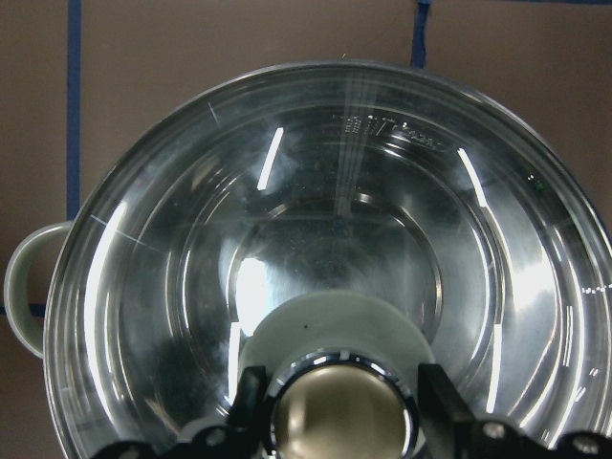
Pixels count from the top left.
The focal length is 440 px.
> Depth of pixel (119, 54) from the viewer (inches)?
12
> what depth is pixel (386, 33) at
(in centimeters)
30
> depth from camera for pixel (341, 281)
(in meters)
0.29
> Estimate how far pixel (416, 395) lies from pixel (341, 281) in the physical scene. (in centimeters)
15
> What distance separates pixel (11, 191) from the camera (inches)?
13
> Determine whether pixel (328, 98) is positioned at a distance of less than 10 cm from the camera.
no
